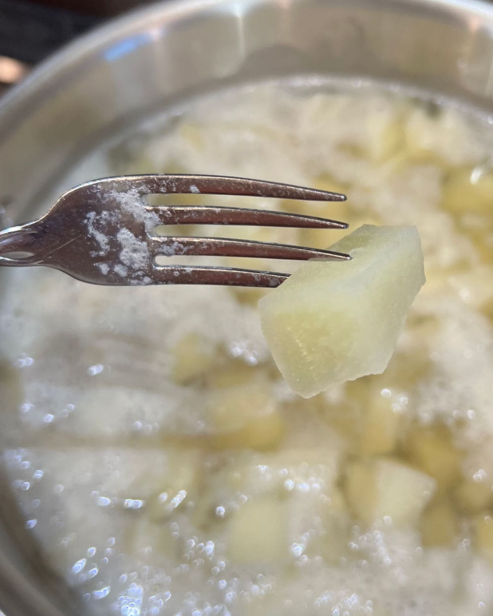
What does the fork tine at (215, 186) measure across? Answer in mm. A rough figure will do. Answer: Approximately 4 millimeters.
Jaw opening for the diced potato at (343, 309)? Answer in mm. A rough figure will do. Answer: Approximately 27 millimeters.
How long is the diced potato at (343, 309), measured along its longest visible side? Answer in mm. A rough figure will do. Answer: Approximately 41 millimeters.
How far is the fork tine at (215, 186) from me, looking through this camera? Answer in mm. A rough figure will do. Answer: Approximately 216 millimeters.
